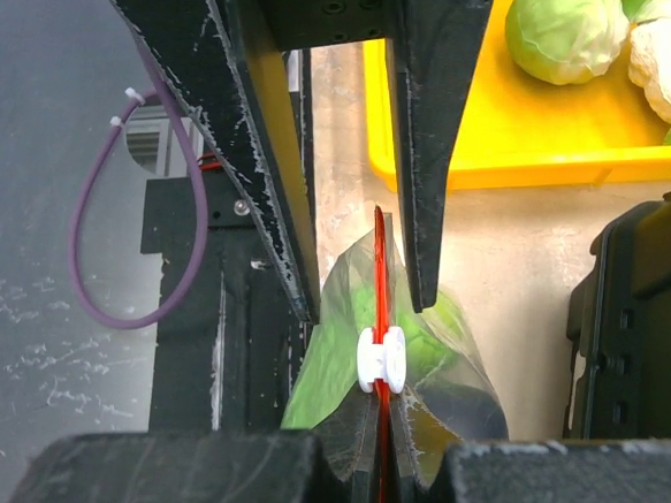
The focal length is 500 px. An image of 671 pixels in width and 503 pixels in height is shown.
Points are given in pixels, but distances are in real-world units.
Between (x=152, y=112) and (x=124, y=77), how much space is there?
4.8cm

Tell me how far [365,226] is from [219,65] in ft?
1.053

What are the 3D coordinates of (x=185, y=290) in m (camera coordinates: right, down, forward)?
(-0.110, 0.029, 0.386)

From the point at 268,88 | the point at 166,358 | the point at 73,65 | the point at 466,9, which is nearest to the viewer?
the point at 466,9

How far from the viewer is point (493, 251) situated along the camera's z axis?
394mm

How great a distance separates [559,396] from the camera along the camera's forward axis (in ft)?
1.148

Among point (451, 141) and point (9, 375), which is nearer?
point (451, 141)

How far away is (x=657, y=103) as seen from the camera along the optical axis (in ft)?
1.231

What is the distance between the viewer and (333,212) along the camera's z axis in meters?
0.419

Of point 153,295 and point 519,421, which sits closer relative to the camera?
point 519,421

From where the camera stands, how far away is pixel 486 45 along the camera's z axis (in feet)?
1.504

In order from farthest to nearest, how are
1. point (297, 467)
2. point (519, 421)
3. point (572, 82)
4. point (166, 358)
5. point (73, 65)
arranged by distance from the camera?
1. point (73, 65)
2. point (572, 82)
3. point (166, 358)
4. point (519, 421)
5. point (297, 467)

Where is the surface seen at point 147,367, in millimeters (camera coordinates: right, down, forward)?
(-136, 86, 382)

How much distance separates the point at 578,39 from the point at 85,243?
42.2 centimetres

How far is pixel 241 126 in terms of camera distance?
0.102 m

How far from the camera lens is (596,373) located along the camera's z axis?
25.0 cm

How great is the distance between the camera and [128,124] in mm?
457

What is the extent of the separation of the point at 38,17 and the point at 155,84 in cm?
14.9

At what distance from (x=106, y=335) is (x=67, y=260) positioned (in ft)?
0.237

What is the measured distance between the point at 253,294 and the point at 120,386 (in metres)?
0.115

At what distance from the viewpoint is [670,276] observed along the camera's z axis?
0.697 feet

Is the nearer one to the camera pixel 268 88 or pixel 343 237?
pixel 268 88

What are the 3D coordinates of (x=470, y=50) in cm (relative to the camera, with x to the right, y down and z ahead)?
(2.5, -3.8, 9.2)
